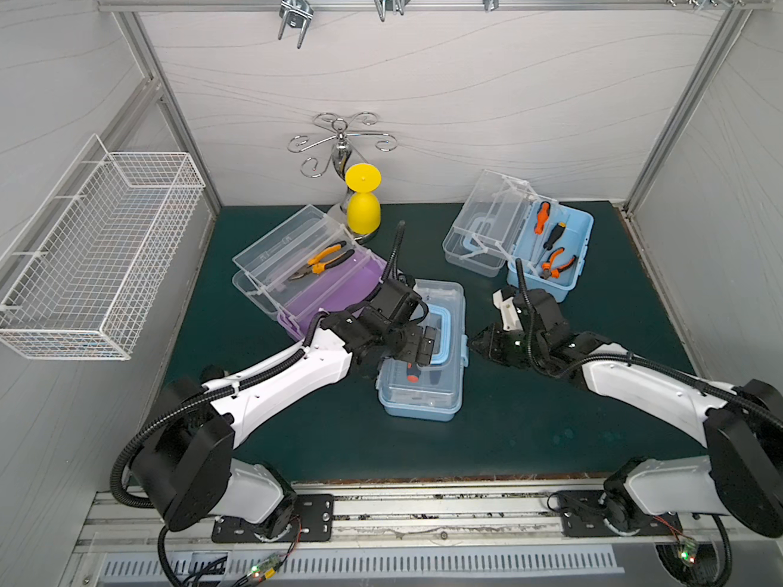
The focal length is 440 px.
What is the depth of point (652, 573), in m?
0.711
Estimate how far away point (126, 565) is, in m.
0.705
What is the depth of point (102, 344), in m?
0.563
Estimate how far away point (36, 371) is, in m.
0.638
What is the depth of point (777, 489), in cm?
42.9
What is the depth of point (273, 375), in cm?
49.4
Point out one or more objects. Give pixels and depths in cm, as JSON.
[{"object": "large blue toolbox clear lid", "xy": [406, 390], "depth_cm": 80.5}, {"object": "purple toolbox clear lid", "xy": [299, 256], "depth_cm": 98.8}, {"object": "small blue toolbox clear lid", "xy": [487, 235], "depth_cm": 103.9}, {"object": "orange handled screwdriver", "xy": [545, 211], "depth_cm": 110.1}, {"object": "yellow plastic goblet", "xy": [364, 208], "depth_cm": 98.4}, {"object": "orange black pliers", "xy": [326, 259], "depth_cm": 100.7}]
